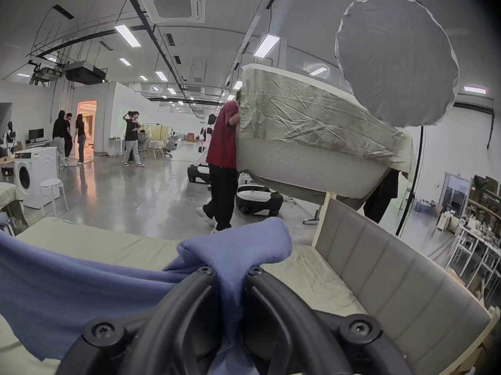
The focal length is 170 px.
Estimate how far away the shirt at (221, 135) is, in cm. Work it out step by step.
Physical size ≈ 61.1 cm
Edge pixels: (220, 166), (223, 105)
Apparent size = √((223 - 220)² + (166 - 105)²) = 61 px
Distance from the camera = focal length · physical size / apparent size = 170 · 61.1 / 61 = 170.3 cm
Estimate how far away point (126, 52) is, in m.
5.000
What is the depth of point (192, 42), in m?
5.323
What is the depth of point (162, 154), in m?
6.753
